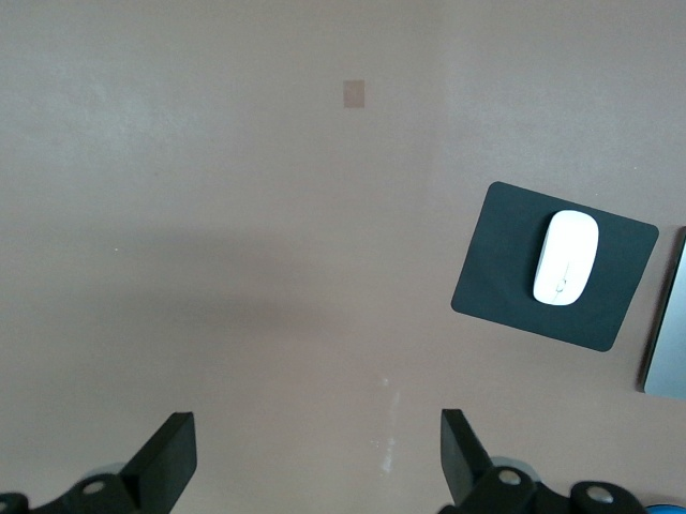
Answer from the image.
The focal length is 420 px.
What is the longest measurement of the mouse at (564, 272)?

~11.2 cm

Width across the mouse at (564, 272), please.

~5.9 cm

